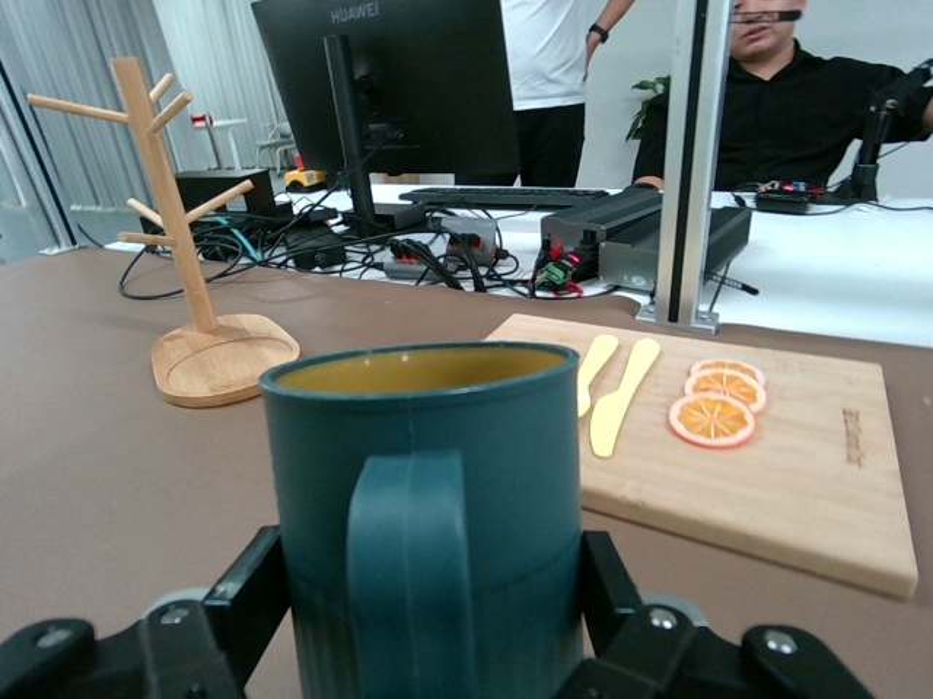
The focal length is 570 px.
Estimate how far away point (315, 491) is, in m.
0.114
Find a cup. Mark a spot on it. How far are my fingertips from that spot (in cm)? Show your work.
Where the fingertips would meet: pixel (435, 569), depth ≈ 16.4 cm
Cup: pixel (426, 459), depth ≈ 10.6 cm
Ahead = object depth - fingertip depth = 10.6 - 16.4 = -5.8 cm
Right of the fingertips ≈ 0.2 cm
Down from the fingertips ≈ -4.3 cm
Total distance = √(ahead² + right² + down²) = √((-5.8)² + 0.2² + (-4.3)²) = 7.2 cm
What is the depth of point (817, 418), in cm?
39.6
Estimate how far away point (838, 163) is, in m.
1.404
